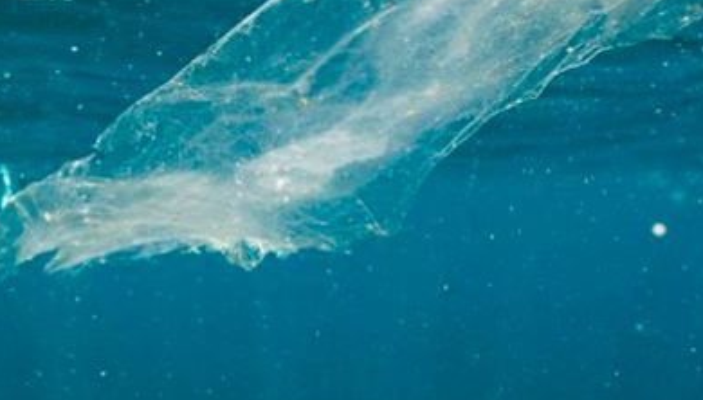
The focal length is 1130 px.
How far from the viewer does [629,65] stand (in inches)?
700

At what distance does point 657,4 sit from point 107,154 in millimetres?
2216

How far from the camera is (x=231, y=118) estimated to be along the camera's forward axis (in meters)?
4.47

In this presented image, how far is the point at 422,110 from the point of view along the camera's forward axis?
14.4 feet

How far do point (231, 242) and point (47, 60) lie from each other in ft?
41.3

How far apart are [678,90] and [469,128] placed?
1702cm

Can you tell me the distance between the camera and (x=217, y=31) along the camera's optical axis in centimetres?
1467

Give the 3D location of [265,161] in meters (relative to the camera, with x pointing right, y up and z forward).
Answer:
(-0.34, 0.15, 4.46)

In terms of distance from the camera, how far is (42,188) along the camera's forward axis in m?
4.64

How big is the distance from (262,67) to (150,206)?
2.39 feet

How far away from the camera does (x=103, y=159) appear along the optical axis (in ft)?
15.4

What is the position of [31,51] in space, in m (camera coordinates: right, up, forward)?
(-4.47, 2.08, 15.46)

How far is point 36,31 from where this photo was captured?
14.3 metres

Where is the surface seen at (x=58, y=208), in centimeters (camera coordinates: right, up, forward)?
(-123, -3, 465)

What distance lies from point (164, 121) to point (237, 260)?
68 cm

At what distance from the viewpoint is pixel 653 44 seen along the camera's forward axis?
1636cm

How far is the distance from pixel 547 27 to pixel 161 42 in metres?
11.7

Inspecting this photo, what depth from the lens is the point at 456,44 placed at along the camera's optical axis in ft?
13.9
